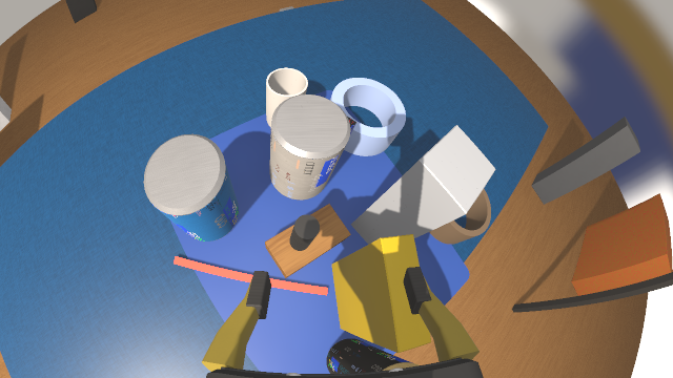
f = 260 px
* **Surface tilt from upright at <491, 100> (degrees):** 90 degrees
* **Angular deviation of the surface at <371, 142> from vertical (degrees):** 1 degree
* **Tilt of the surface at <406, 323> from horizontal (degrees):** 0 degrees
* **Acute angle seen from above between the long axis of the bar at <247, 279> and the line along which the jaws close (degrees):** 8 degrees
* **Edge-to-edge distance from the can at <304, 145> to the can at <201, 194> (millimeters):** 47 mm
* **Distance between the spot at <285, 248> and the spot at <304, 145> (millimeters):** 107 mm
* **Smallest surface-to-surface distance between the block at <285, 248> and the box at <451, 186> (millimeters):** 19 mm
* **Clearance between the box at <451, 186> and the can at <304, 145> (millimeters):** 54 mm
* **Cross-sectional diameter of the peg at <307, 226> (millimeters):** 21 mm
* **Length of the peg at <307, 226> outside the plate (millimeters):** 59 mm
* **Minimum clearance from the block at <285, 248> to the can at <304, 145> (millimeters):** 22 mm
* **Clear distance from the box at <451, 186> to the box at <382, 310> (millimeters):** 30 mm
